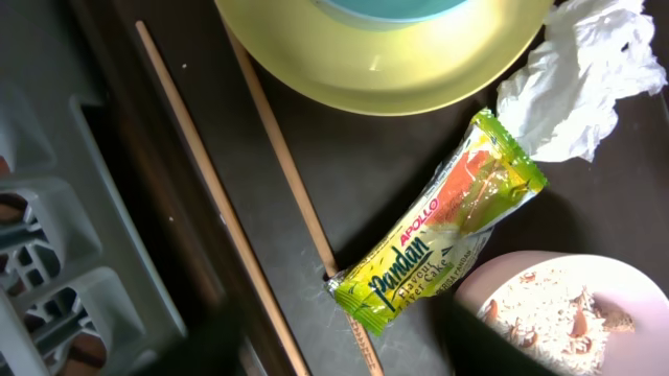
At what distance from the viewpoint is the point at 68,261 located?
0.129 meters

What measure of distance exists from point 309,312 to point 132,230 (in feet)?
0.347

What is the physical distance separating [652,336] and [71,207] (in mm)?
289

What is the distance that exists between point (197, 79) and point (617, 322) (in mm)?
272

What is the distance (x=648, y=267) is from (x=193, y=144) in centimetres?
28.7

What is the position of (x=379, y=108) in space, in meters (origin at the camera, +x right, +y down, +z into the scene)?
(0.022, -0.042, 0.178)

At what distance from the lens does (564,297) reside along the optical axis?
19.6cm

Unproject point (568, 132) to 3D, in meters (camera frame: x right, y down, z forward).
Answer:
(0.120, -0.029, 0.175)

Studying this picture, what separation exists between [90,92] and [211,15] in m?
0.073

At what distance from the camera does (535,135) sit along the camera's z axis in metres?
0.181

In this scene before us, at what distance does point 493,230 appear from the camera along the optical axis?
203 millimetres

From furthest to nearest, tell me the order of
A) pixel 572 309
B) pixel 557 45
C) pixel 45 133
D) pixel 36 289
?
pixel 572 309, pixel 557 45, pixel 45 133, pixel 36 289

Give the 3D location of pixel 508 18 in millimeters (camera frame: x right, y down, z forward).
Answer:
(91, -90, 178)

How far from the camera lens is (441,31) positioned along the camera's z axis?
0.184m

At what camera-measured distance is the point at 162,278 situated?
193mm

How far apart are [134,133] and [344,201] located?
120 mm

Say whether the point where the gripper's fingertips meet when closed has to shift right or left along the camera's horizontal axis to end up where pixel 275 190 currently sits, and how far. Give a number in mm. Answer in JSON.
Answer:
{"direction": "left", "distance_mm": 34}

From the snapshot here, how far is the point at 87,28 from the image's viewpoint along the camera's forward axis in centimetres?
17.4

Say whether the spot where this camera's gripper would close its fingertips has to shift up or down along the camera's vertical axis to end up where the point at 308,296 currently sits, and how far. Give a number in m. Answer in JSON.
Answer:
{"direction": "down", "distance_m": 0.030}

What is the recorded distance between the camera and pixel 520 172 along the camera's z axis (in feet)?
0.611

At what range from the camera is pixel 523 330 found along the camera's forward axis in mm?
197

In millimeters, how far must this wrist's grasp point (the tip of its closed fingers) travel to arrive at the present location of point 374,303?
106

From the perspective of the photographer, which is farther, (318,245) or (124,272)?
(318,245)

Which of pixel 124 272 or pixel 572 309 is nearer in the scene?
pixel 124 272

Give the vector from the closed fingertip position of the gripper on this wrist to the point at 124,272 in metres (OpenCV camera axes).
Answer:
(-0.090, 0.002, 0.049)

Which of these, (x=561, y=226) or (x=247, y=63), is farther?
(x=561, y=226)

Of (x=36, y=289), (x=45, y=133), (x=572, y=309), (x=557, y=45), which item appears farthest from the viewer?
(x=572, y=309)
